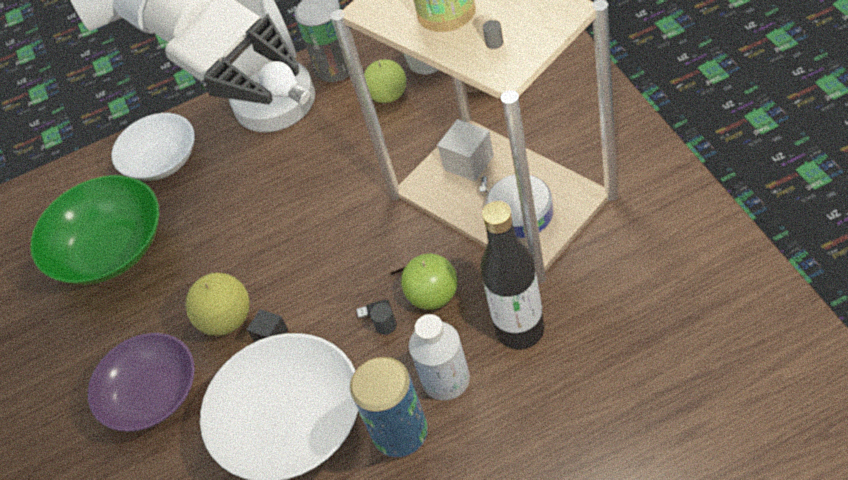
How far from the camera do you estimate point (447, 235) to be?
1.405m

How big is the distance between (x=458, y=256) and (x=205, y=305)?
1.069 ft

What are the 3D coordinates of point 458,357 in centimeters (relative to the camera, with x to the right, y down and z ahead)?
(3.9, 13.3, 121.2)

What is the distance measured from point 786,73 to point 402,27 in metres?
1.437

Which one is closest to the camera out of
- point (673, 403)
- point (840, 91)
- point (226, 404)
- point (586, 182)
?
point (673, 403)

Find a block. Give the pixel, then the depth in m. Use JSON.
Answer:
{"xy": [266, 326], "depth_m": 1.329}

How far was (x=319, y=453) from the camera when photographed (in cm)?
123.2

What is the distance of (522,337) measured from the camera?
1260 millimetres

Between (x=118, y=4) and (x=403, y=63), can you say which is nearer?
(x=118, y=4)

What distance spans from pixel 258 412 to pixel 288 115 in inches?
18.66

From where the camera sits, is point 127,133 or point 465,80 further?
point 127,133

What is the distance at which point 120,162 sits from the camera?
1560 mm

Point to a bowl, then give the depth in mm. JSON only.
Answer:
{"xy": [279, 407], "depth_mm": 1289}

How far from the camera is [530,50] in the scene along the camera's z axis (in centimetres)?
111.7

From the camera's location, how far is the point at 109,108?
2.677 m

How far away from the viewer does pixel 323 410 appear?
1276 millimetres

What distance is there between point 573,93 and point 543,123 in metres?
0.068

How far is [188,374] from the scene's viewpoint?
1326 mm

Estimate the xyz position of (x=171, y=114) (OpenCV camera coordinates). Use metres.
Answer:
(-0.375, -0.186, 1.587)
